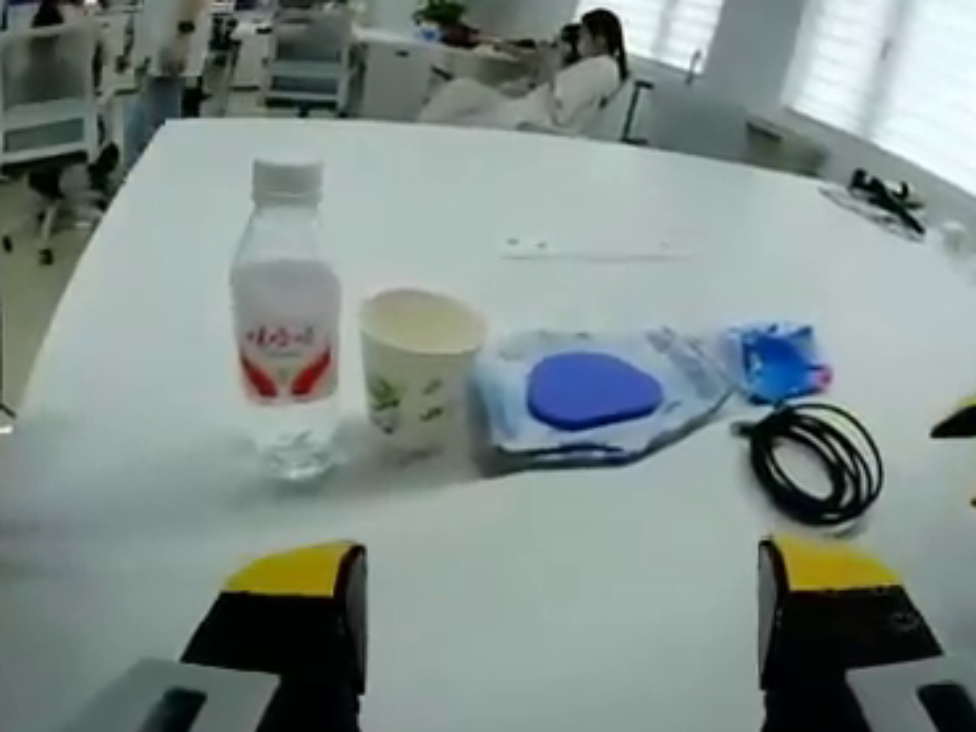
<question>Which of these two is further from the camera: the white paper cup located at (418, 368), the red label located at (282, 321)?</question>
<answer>I think the white paper cup.</answer>
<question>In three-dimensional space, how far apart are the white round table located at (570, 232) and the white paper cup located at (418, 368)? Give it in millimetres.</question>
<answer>roughly 455 millimetres</answer>
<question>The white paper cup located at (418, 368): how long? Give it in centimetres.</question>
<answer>Looks like 9.7 centimetres.</answer>
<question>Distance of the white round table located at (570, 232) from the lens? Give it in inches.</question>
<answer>28.0 inches, roughly.</answer>
